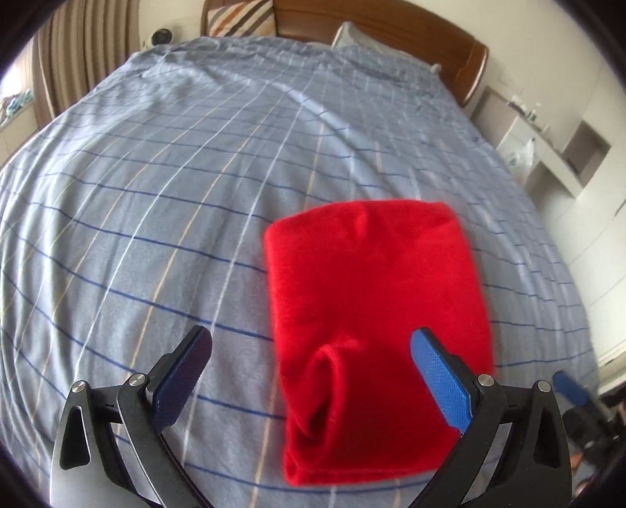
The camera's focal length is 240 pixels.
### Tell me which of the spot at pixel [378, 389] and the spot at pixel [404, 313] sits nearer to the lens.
the spot at pixel [378, 389]

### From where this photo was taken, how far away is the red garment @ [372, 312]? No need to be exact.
16 centimeters

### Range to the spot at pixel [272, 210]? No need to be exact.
22 centimeters

